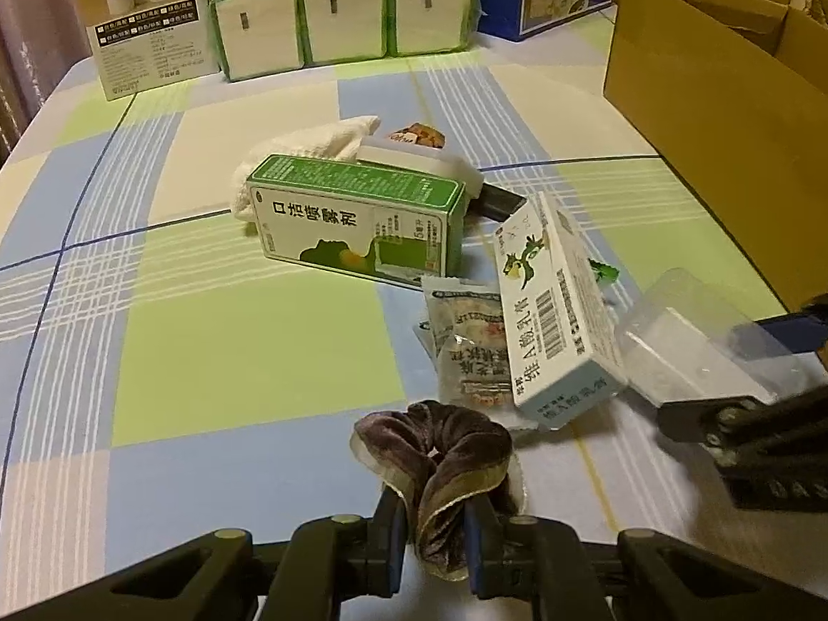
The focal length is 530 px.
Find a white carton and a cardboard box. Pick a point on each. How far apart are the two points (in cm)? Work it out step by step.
White carton: pixel (556, 321), depth ≈ 21.0 cm
Cardboard box: pixel (818, 159), depth ≈ 22.3 cm
Difference in the image plane ≈ 18.9 cm
Depth difference = 22.3 - 21.0 = 1.3 cm
Total distance = √(difference in the image plane² + depth difference²) = √(18.9² + 1.3²) = 18.9 cm
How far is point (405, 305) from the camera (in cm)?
28.0
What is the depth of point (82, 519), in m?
0.200
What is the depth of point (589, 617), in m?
0.068
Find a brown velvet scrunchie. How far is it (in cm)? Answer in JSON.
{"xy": [437, 453], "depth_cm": 15.4}
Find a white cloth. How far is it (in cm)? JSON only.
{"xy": [334, 140], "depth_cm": 29.7}
